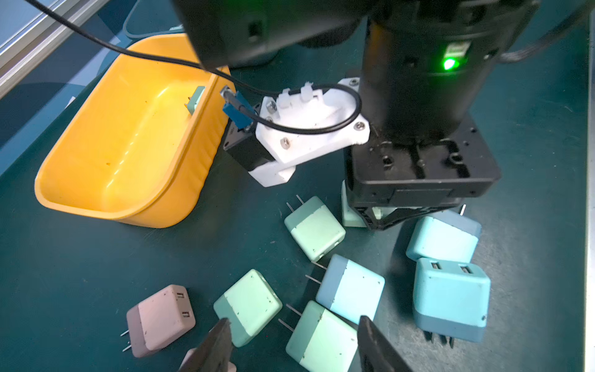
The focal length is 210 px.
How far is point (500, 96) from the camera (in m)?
0.231
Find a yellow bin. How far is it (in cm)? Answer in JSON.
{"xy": [180, 192], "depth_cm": 20.1}
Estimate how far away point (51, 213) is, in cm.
26.7
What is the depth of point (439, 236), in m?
0.167
